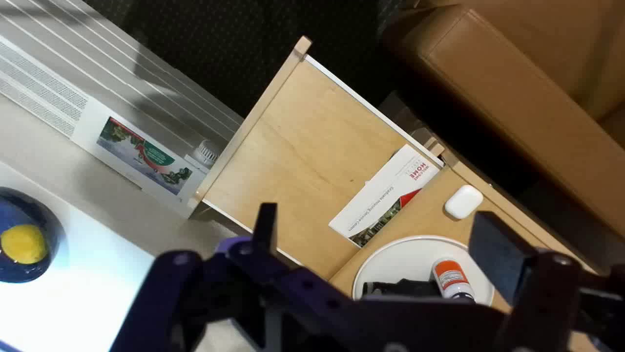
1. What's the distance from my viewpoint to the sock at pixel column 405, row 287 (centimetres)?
about 67.2cm
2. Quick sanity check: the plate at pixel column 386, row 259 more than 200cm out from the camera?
no
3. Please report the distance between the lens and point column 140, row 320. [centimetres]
about 8.3cm
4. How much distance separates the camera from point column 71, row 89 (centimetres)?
about 73.0cm
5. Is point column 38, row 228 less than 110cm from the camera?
yes
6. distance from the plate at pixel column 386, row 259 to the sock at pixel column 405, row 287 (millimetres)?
about 61mm
